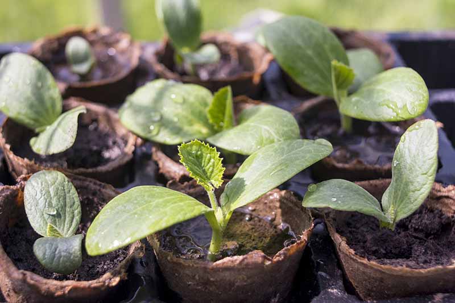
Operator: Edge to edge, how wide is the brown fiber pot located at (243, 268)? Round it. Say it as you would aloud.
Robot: Eight centimetres.
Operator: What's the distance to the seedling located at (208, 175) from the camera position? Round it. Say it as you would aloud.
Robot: Forty-three centimetres.
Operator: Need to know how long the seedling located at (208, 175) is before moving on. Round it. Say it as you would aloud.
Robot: Thirteen centimetres.
